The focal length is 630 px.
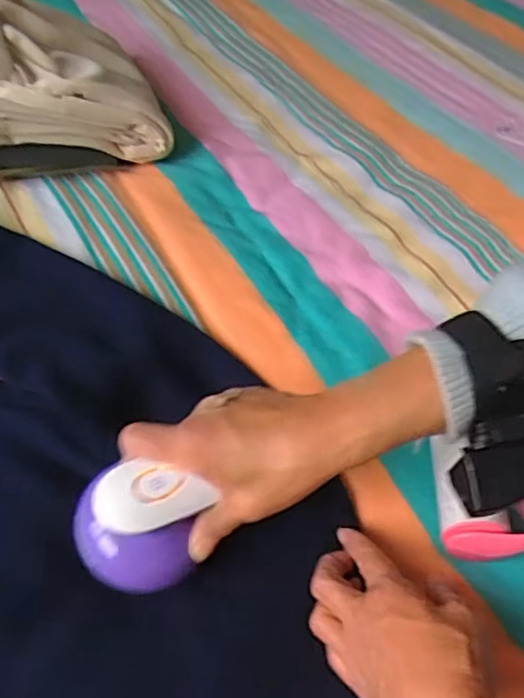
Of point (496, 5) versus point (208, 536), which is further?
point (496, 5)

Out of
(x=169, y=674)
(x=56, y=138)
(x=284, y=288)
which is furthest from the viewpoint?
(x=56, y=138)

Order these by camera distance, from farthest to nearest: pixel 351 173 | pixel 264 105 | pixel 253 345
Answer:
pixel 264 105 → pixel 351 173 → pixel 253 345

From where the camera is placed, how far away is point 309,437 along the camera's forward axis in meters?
0.326

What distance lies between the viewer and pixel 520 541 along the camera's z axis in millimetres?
385

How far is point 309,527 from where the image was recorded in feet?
1.358

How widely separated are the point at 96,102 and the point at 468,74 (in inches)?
20.68

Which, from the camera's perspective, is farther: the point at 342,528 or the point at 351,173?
the point at 351,173

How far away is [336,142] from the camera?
0.732 meters

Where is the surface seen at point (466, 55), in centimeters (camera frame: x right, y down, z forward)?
(28.7, -41.4, 91.0)

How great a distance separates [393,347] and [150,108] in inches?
13.72

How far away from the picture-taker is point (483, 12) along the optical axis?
3.278ft

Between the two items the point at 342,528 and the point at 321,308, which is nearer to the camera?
the point at 342,528

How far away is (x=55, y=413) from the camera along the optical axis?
1.372 ft

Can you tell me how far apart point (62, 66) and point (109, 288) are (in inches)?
9.93

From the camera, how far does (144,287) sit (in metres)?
0.529

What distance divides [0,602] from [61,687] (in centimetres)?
6.1

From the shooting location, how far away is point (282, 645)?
0.362 m

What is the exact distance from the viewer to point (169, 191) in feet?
2.079

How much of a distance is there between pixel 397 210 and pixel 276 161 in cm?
14.6

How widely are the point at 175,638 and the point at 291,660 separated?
69mm

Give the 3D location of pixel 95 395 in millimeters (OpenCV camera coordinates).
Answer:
(-115, 32, 428)

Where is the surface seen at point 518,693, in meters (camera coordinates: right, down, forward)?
(0.135, 0.182, 0.333)
